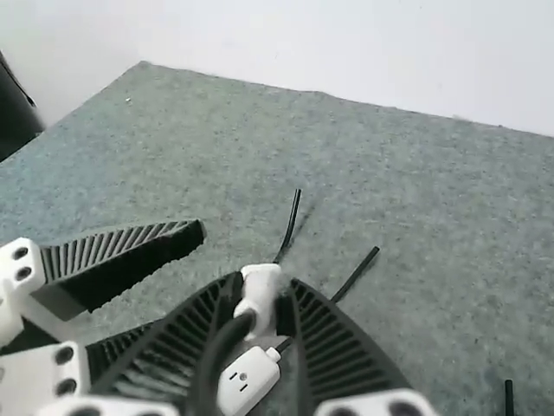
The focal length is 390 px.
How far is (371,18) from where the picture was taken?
1.455ft

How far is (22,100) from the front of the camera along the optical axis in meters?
1.08

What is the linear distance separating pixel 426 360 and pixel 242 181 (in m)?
0.27

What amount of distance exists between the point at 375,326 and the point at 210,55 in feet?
1.59

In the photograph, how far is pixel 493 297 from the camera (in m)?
0.32

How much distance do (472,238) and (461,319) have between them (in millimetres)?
82

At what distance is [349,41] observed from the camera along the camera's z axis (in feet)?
1.56

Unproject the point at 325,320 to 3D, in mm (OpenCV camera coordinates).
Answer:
(10, 29, 101)

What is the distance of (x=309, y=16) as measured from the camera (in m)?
0.48

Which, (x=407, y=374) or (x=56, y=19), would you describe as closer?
(x=407, y=374)

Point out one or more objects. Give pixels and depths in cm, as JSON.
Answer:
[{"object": "white plug", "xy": [257, 303], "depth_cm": 11.1}, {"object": "white socket", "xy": [244, 378], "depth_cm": 28.8}]

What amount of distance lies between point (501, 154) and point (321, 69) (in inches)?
9.69

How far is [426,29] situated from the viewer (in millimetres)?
420

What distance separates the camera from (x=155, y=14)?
61.3 centimetres

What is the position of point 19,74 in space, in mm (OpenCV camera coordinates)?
(-689, -348, 1008)

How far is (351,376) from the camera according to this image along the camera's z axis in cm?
8.3

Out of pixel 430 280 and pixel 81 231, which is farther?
pixel 81 231

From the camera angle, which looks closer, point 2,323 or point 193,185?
point 2,323
